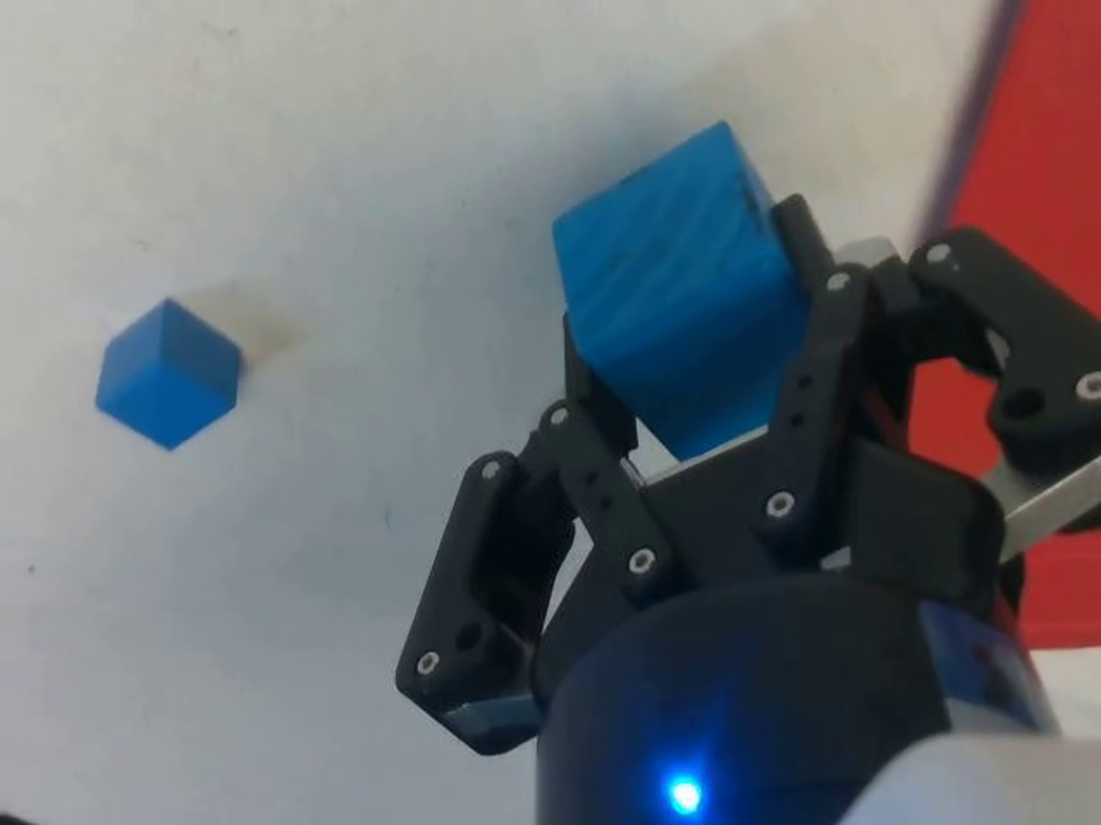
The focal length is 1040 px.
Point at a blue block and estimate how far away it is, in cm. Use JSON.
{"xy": [169, 373], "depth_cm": 30.5}
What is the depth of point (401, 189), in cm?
30.3
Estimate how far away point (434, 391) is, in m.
0.362
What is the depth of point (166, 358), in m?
0.304
